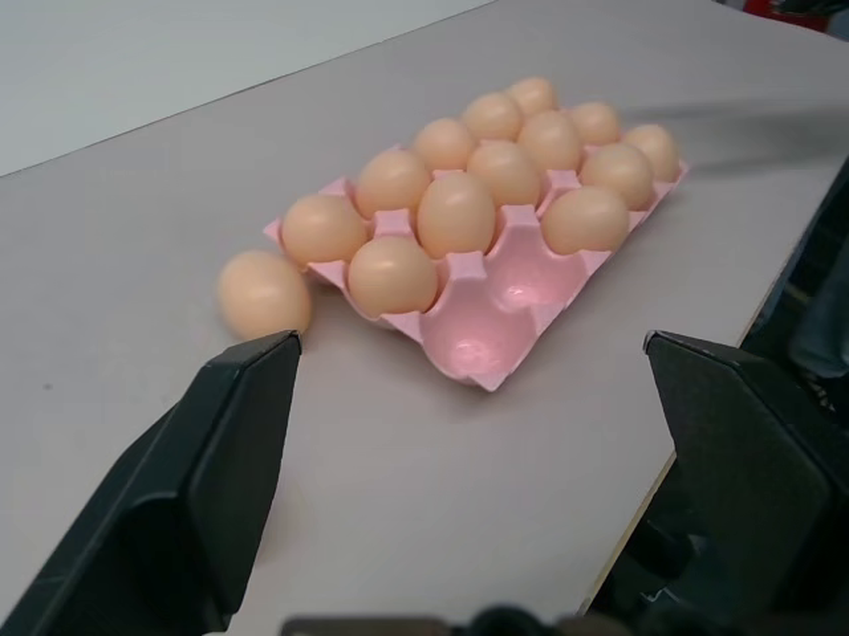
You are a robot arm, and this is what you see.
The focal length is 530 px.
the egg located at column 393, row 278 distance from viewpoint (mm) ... 216
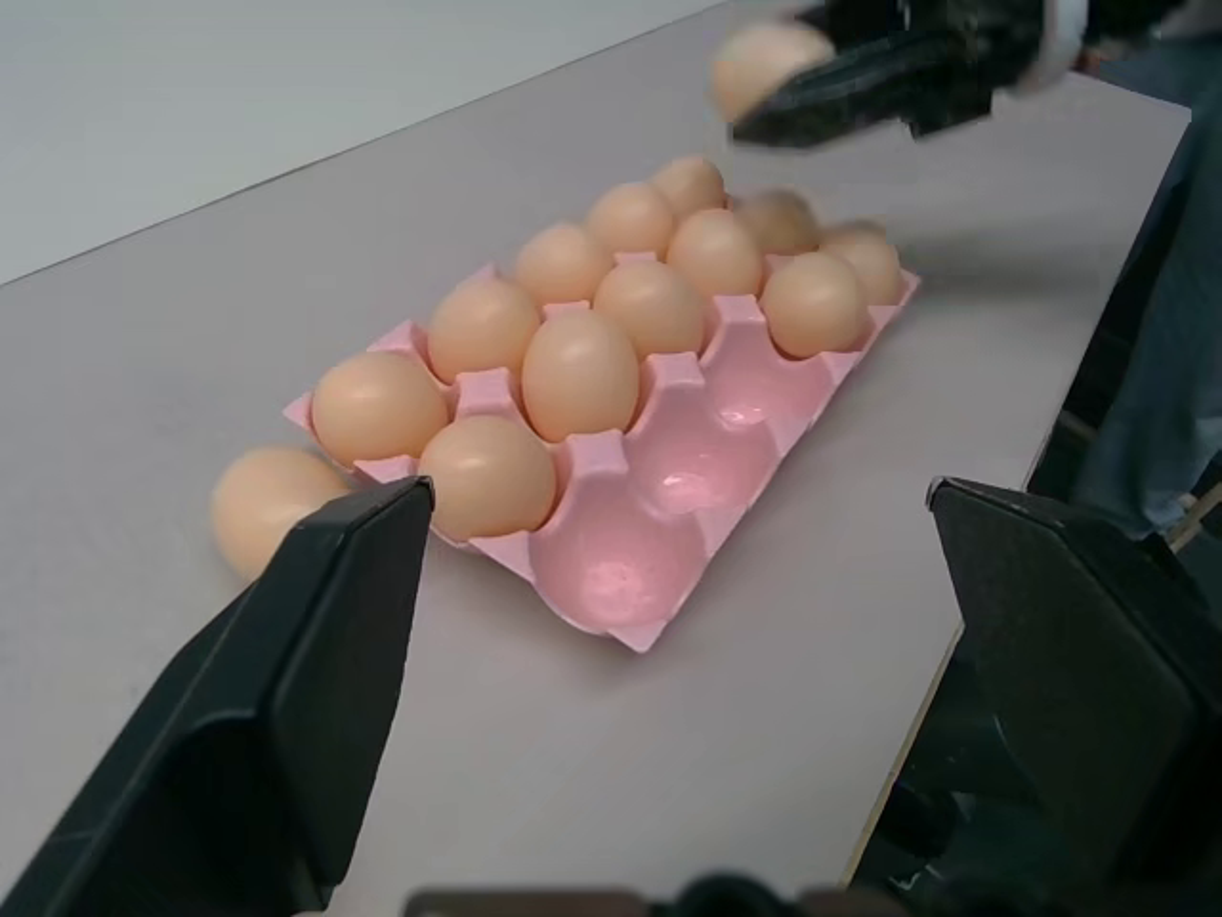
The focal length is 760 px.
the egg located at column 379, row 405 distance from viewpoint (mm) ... 220
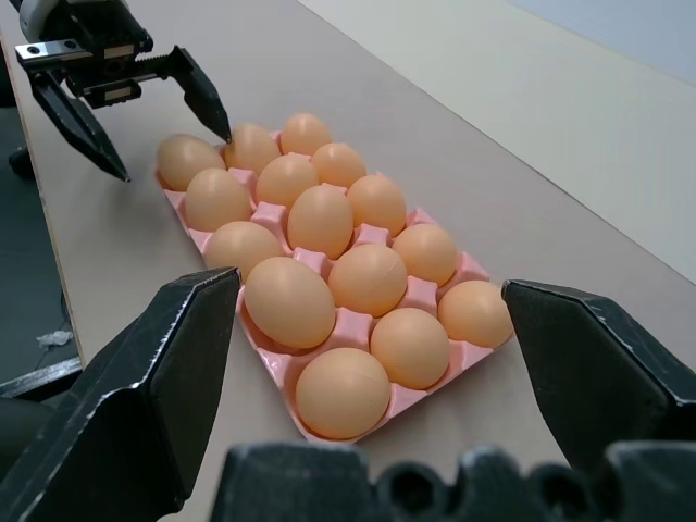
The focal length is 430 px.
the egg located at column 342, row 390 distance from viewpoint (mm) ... 182
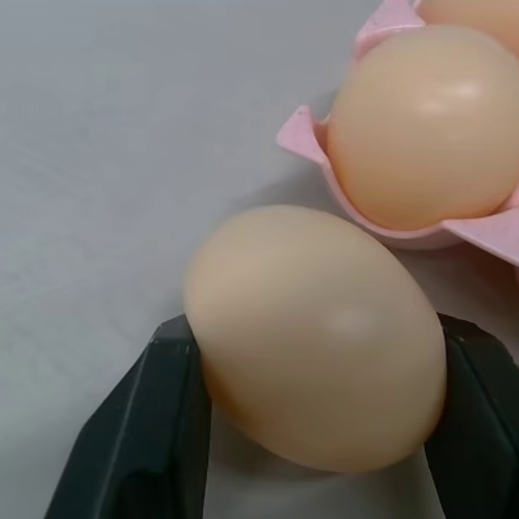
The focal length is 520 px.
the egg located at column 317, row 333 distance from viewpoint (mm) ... 72
